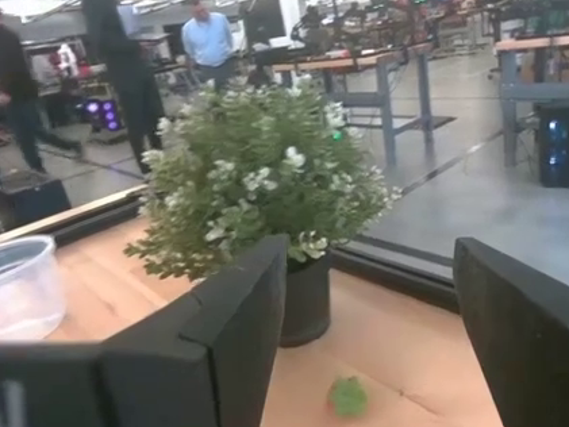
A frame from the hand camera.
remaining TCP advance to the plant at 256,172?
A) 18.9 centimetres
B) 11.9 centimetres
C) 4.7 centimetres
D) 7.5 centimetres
A) 18.9 centimetres
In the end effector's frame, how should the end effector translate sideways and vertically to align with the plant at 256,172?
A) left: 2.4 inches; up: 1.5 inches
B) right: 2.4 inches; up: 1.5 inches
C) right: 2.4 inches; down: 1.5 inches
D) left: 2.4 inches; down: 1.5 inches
D) left: 2.4 inches; down: 1.5 inches
